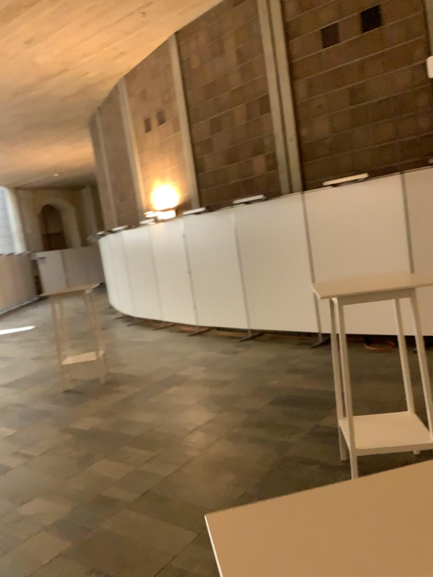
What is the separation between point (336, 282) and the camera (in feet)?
9.39

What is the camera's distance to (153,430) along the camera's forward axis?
404cm

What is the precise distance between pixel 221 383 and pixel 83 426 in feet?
4.64

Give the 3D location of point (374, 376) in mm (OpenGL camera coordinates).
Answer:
(1481, -879, -4520)

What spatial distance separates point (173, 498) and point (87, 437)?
141 cm

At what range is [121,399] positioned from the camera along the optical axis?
4.94 metres

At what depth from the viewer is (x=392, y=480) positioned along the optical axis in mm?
721

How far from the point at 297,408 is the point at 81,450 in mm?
1799

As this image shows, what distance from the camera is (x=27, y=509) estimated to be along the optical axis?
307cm

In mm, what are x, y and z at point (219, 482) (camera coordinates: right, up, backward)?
(21, -1278, -3094)

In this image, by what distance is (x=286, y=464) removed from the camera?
10.4 ft

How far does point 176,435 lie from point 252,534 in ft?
11.1

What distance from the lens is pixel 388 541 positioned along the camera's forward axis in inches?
23.3

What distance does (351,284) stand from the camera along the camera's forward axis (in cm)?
282

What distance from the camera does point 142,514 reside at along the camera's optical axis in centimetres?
283

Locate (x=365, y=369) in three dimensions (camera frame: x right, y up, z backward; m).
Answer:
(1.48, -0.86, -4.77)
